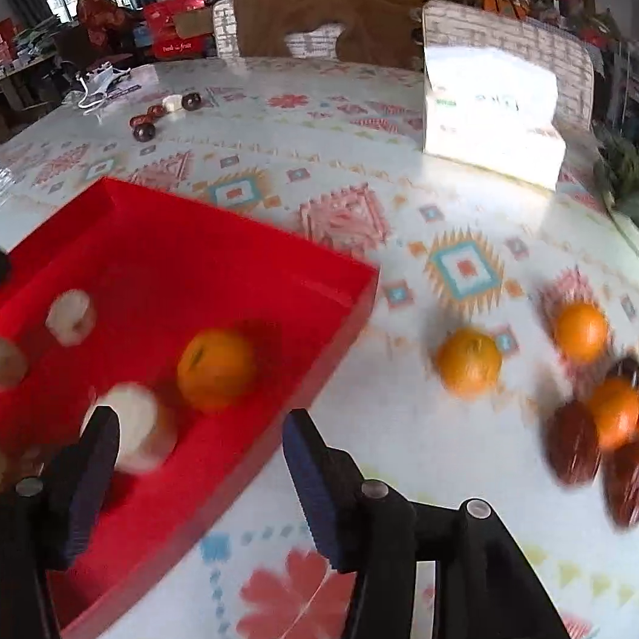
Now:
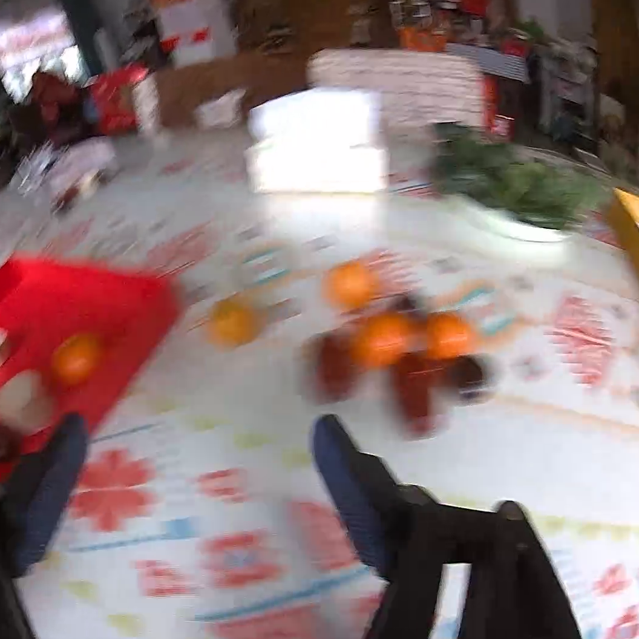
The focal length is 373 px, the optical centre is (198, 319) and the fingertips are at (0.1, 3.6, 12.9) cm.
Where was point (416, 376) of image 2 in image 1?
out of view
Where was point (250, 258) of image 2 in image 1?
[445, 251]
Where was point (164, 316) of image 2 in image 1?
[358, 322]
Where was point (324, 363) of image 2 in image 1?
[566, 436]
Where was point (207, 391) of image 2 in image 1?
[443, 456]
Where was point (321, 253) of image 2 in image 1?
[521, 263]
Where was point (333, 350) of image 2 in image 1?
[585, 426]
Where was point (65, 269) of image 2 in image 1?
[182, 212]
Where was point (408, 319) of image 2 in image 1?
[638, 395]
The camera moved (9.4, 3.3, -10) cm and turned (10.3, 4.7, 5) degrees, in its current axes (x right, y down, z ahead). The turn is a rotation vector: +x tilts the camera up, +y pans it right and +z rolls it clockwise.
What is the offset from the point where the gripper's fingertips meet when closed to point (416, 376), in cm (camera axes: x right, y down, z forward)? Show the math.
Match in image 1: out of view, so can't triangulate
Estimated depth ≈ 16.3 cm
Right of the camera ≈ 10.9 cm
Down from the camera ≈ 2.8 cm
Offset = (right, down, depth) - fingertips = (10.9, 2.8, 16.3) - (0.1, 3.6, 12.9) = (10.8, -0.8, 3.4) cm
Between the fingers? no
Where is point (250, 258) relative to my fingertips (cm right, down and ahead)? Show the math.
Match in image 1: (445, 251)
Lens distortion: too large to triangulate
Estimated depth ≈ 31.6 cm
Right of the camera ≈ 4.5 cm
Down from the camera ≈ -5.3 cm
Offset = (right, down, depth) - fingertips = (4.5, -5.3, 31.6) - (0.1, 3.6, 12.9) = (4.4, -8.9, 18.7) cm
Between the fingers? no
